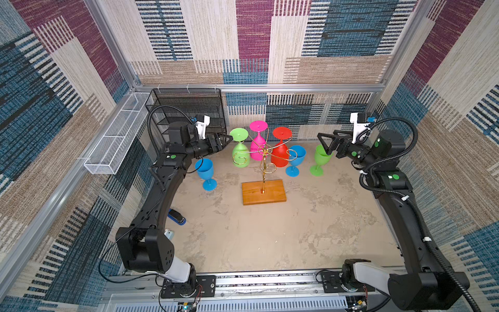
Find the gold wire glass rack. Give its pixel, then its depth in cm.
(239, 157), 84.1 cm
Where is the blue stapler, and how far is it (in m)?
(178, 218), 0.875 m
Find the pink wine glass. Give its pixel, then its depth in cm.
(258, 148), 76.8 cm
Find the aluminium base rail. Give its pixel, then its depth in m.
(270, 292), 0.738 m
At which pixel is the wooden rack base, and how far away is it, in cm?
(260, 192), 98.9 cm
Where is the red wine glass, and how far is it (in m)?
(280, 154), 0.840 m
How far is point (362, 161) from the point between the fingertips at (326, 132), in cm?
15.2
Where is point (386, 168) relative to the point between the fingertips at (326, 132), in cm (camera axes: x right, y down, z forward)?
10.6, 11.8, -15.1
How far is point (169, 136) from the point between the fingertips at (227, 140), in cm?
23.1
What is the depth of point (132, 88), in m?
0.926
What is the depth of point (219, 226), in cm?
90.4
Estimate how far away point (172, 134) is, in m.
0.584
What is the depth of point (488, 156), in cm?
54.8
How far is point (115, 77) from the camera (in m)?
0.836
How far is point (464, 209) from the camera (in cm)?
61.7
